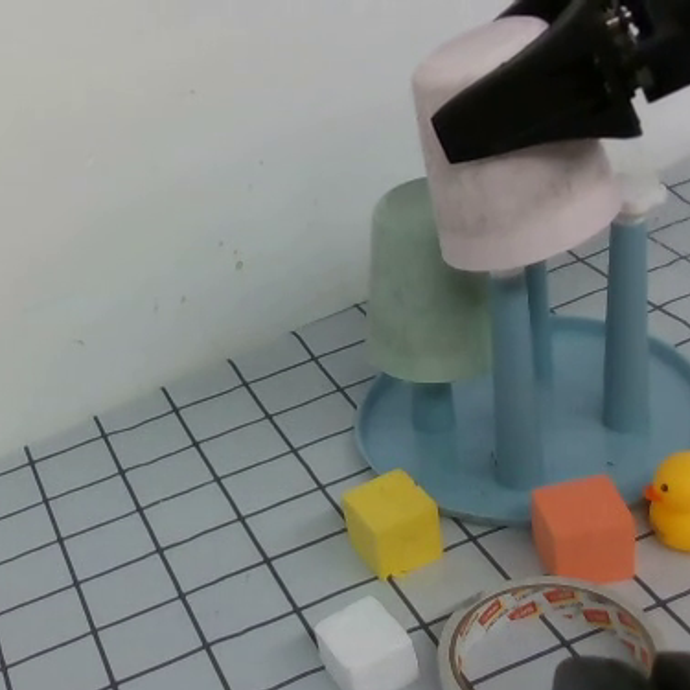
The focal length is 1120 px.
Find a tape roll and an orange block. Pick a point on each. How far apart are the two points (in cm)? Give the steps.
Tape roll: pixel (525, 598), depth ~ 50.1 cm
Orange block: pixel (582, 523), depth ~ 49.8 cm
Gap in the image plane ~ 4.2 cm
Depth gap = 50.1 - 49.8 = 0.3 cm
Total distance = sqrt(gap in the image plane**2 + depth gap**2) = sqrt(4.2**2 + 0.3**2) = 4.2 cm
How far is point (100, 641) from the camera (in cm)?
54.6
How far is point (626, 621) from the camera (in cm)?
47.6
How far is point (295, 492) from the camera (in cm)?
60.7
